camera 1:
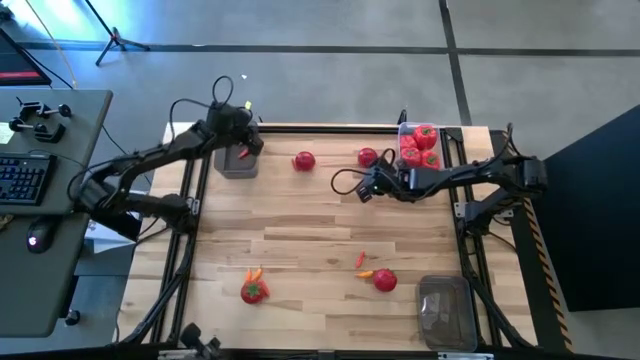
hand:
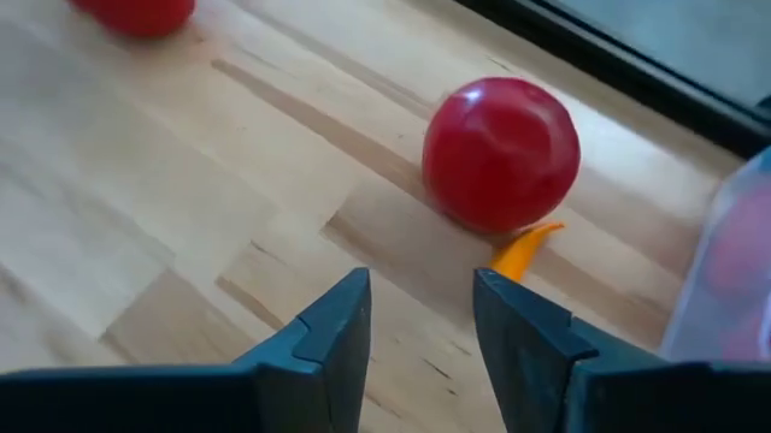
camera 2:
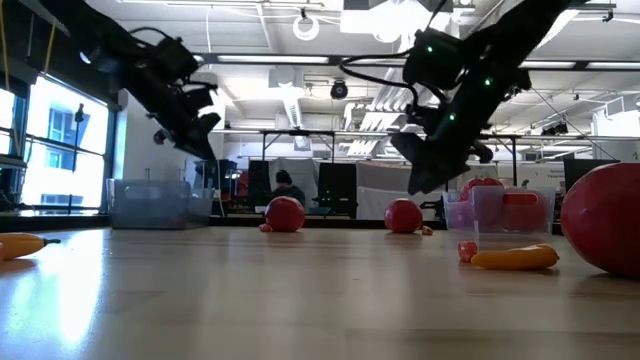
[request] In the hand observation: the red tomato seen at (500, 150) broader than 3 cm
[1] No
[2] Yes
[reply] 2
